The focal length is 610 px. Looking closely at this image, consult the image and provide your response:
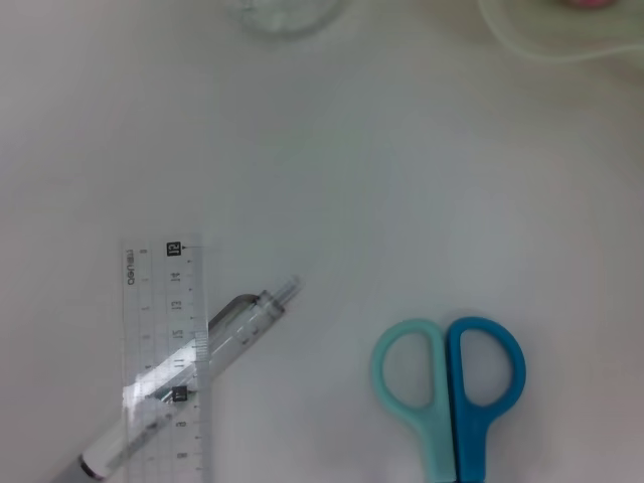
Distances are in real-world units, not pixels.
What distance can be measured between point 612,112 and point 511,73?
0.133 feet

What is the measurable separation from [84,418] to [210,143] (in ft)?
0.369

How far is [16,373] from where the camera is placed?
223mm

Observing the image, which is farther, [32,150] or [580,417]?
[32,150]

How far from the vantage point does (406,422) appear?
0.211m

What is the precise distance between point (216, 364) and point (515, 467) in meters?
0.108

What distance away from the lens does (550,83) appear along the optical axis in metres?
0.241

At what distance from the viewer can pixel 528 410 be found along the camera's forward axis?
210 mm

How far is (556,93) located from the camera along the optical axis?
24.0 centimetres

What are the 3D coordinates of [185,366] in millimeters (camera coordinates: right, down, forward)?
(-50, 44, 215)

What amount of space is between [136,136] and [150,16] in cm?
5.5

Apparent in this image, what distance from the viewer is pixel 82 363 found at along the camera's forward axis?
22.3 cm

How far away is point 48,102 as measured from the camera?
0.254 metres

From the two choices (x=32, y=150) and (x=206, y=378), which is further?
(x=32, y=150)

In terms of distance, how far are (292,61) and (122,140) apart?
0.249 feet

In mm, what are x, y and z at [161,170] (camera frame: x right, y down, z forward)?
(-66, -29, 242)

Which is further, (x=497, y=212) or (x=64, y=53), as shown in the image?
(x=64, y=53)

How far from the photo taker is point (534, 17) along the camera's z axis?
24.5 cm

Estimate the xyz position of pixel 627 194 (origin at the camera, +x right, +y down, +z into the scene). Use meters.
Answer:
(0.110, -0.018, 0.227)

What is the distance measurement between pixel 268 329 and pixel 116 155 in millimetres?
95

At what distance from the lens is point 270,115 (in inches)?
9.68
